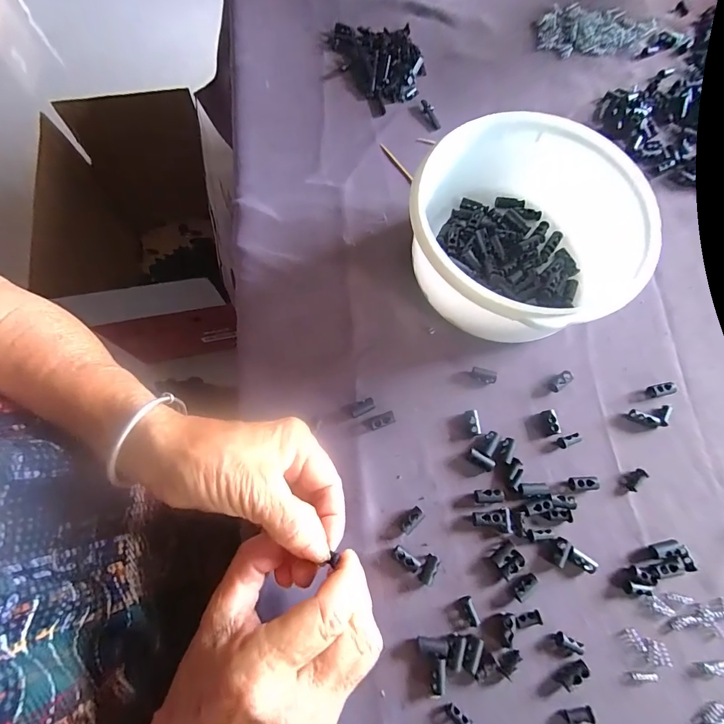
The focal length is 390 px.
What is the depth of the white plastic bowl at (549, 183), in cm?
29.0
